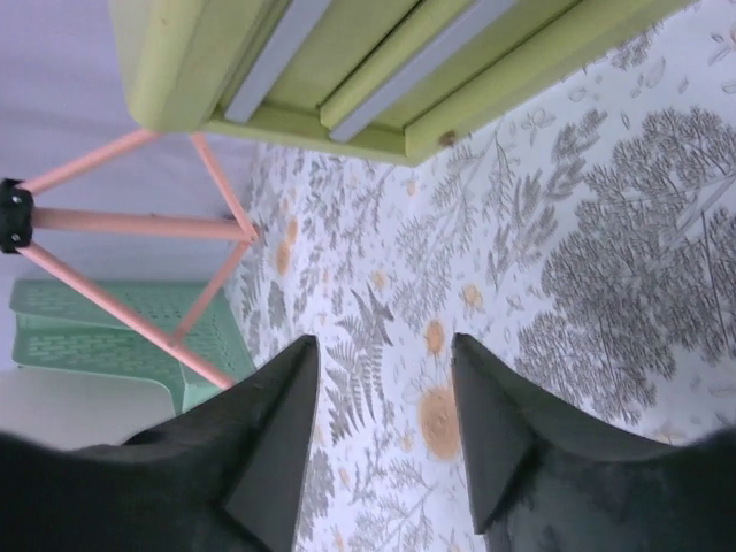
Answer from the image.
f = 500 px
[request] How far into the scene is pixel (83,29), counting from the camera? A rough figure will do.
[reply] 50 centimeters
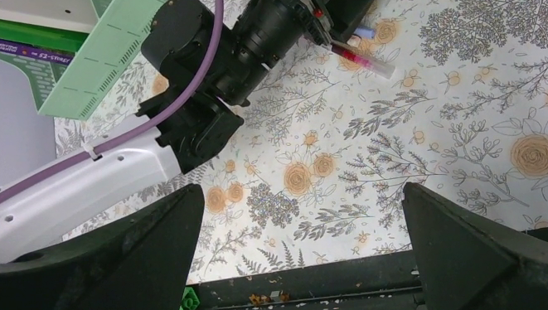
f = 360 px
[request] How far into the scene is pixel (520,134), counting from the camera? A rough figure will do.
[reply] 32 centimeters
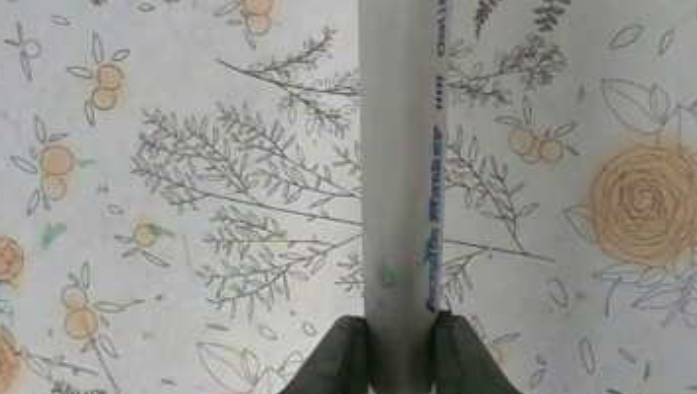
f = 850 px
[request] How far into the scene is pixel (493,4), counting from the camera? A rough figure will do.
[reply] 29 centimeters
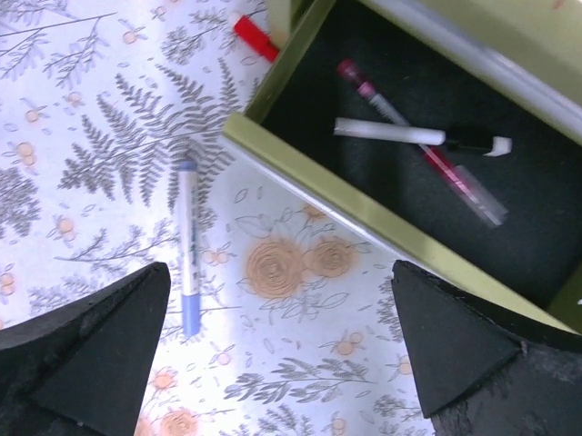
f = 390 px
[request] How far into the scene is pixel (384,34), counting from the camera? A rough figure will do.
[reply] 25 centimeters
